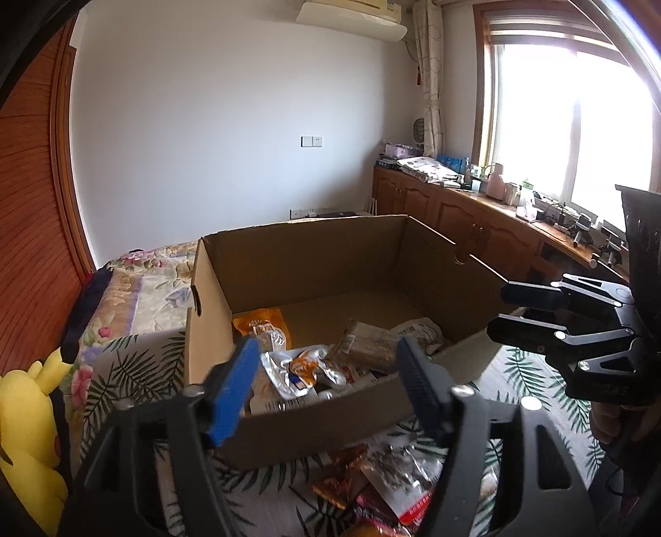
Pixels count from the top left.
The camera sees pixel (431,421) at a depth of 6.8 centimeters.
The distance from the camera to pixel (270,462) is 16.7 centimeters.
Looking through the camera, pixel (264,317) is about 32.3 centimeters away.
In this photo, of pixel (458,233) and pixel (268,293), the one closer to the camera is pixel (268,293).
The actual distance between pixel (431,421) and pixel (162,109) is close to 201.4 centimeters.
